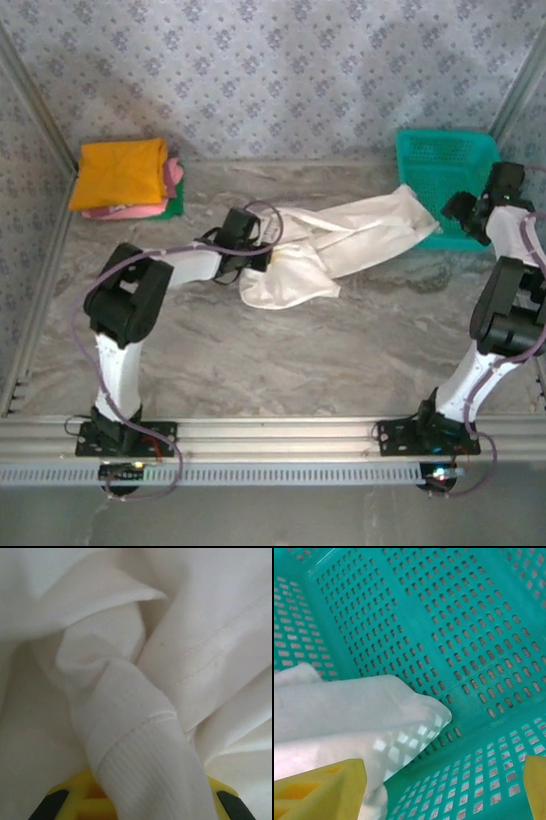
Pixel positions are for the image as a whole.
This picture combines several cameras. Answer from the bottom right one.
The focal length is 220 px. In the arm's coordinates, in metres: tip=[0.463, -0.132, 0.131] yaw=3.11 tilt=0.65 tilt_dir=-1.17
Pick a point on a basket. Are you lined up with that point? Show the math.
Basket: pixel (488, 633)
Spot straight below the gripper: (488, 735)
Offset right in the picture ≈ 0.004 m
Offset up in the picture ≈ 0.114 m
Picture right, in the arm's axes = (cos(yaw), sin(yaw)) = (cos(3.11), sin(3.11)) = (-1.000, 0.032)
Picture up, in the arm's axes = (-sin(yaw), cos(yaw)) = (-0.032, -1.000)
Move = offset right * picture right + offset up * picture up = 0.004 * (-1.000, 0.032) + 0.114 * (-0.032, -1.000) = (-0.008, -0.114) m
New position = tip + move = (0.463, -0.132) + (-0.008, -0.114) = (0.455, -0.246) m
Length of the move = sqrt((-0.008)^2 + (-0.114)^2) = 0.114 m
Lined up (within 0.02 m)? 0.114 >= 0.02, so no
